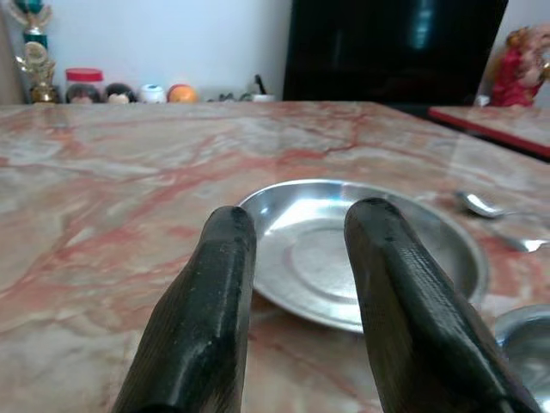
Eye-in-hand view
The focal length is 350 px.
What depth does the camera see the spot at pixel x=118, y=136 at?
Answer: It's roughly 53 centimeters from the lens.
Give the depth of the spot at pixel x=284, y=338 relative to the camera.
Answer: 22 centimeters.
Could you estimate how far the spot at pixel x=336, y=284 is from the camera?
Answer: Its depth is about 27 centimeters.
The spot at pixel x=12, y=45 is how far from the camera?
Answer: It's roughly 101 centimeters from the lens.
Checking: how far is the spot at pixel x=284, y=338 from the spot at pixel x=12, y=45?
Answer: Close to 124 centimeters.
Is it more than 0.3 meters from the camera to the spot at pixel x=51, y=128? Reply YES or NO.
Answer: YES
